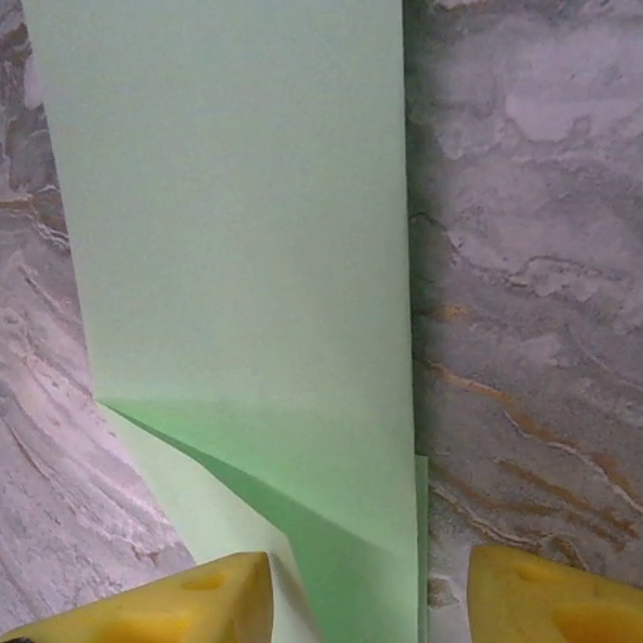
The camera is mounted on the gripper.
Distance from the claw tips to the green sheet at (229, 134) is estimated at 86 mm.
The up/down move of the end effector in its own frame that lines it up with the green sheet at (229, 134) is 63 mm up.
